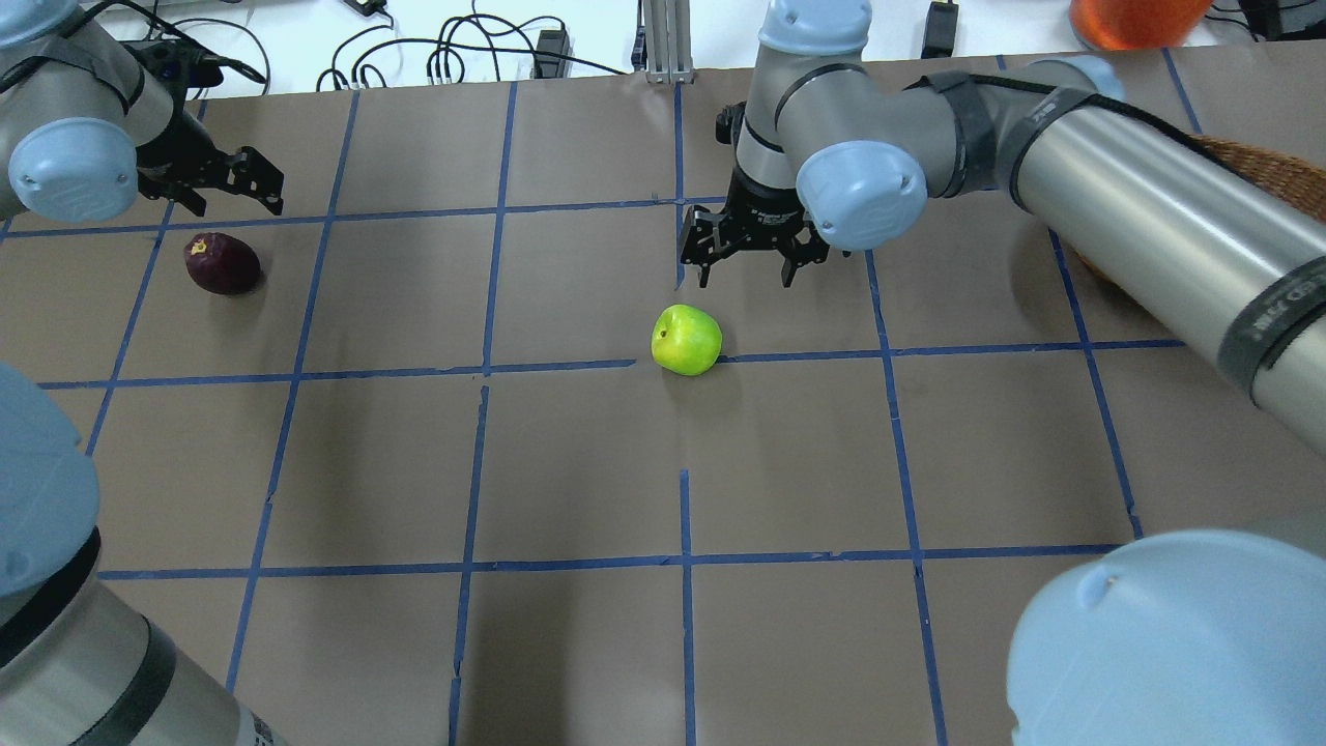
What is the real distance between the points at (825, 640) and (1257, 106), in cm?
94.6
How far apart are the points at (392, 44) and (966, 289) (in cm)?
101.6
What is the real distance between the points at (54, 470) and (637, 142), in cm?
84.1
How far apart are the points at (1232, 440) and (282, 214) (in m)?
1.210
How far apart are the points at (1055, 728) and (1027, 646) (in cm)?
2.6
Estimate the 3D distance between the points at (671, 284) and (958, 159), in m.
0.490
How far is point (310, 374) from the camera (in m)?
0.906
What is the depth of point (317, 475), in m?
0.851
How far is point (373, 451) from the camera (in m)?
0.862
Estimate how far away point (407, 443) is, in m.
0.862
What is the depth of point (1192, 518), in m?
0.774
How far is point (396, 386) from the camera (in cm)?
89.7
